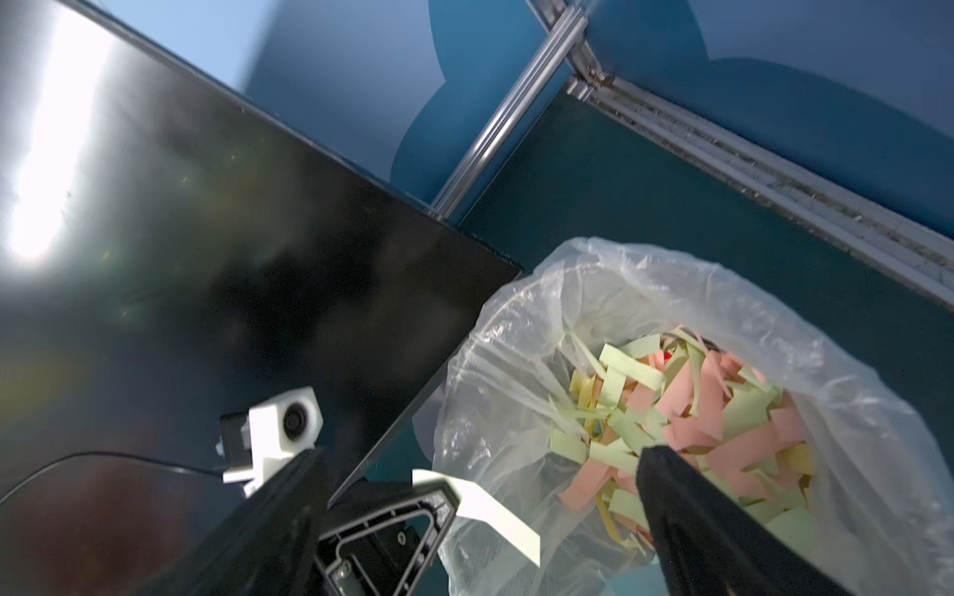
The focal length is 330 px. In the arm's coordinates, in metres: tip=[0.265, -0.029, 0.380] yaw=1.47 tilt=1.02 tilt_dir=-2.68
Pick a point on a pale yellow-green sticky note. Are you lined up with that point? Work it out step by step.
Pale yellow-green sticky note: pixel (485, 508)
Spot straight below the gripper: (687, 433)
Error right in the image ~ -0.067 m
Error up in the image ~ -0.031 m
Image right, in the arm's axes = (cos(yaw), sin(yaw)) = (cos(1.47), sin(1.47)) = (0.101, 0.995)
Image up, in the arm's axes = (-sin(yaw), cos(yaw)) = (-0.995, 0.101)
Move = error right * image right + error up * image up = -0.067 * (0.101, 0.995) + (-0.031) * (-0.995, 0.101) = (0.024, -0.070) m
Target = tip + move = (0.265, -0.029) + (0.024, -0.070) = (0.289, -0.099) m
Length of the move = sqrt(0.024**2 + (-0.070)**2) = 0.074 m
Lined up (within 0.02 m)? 0.074 >= 0.02, so no
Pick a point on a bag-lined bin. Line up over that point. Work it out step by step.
Bag-lined bin: pixel (568, 288)
Spot straight below the gripper: (687, 433)
Error right in the image ~ -0.025 m
Error up in the image ~ 0.088 m
Image right, in the arm's axes = (cos(yaw), sin(yaw)) = (cos(1.47), sin(1.47)) = (0.101, 0.995)
Image up, in the arm's axes = (-sin(yaw), cos(yaw)) = (-0.995, 0.101)
Move = error right * image right + error up * image up = -0.025 * (0.101, 0.995) + 0.088 * (-0.995, 0.101) = (-0.090, -0.016) m
Target = tip + move = (0.265, -0.029) + (-0.090, -0.016) = (0.175, -0.045) m
Length of the move = sqrt((-0.090)**2 + (-0.016)**2) = 0.091 m
Already lined up (within 0.02 m)? 0.091 >= 0.02, so no
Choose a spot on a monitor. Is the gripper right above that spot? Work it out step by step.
Monitor: pixel (206, 259)
Spot straight below the gripper: (687, 433)
Error right in the image ~ -0.196 m
Error up in the image ~ 0.102 m
Image right, in the arm's axes = (cos(yaw), sin(yaw)) = (cos(1.47), sin(1.47)) = (0.101, 0.995)
Image up, in the arm's axes = (-sin(yaw), cos(yaw)) = (-0.995, 0.101)
Move = error right * image right + error up * image up = -0.196 * (0.101, 0.995) + 0.102 * (-0.995, 0.101) = (-0.121, -0.185) m
Target = tip + move = (0.265, -0.029) + (-0.121, -0.185) = (0.144, -0.214) m
Length of the move = sqrt((-0.121)**2 + (-0.185)**2) = 0.221 m
Lined up (within 0.02 m)? 0.221 >= 0.02, so no
